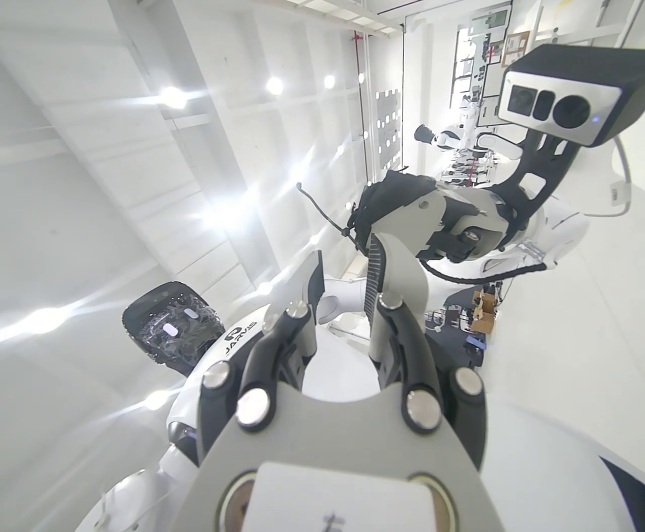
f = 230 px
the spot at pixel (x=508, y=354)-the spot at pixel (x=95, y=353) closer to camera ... the spot at pixel (x=508, y=354)
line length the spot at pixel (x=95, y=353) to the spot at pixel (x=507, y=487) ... 415.9 cm
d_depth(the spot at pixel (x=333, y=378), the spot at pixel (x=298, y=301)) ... 26.4 cm
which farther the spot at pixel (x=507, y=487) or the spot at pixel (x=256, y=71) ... the spot at pixel (x=256, y=71)
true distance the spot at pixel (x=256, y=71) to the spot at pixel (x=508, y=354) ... 502.3 cm
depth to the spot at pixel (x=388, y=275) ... 10.6 cm
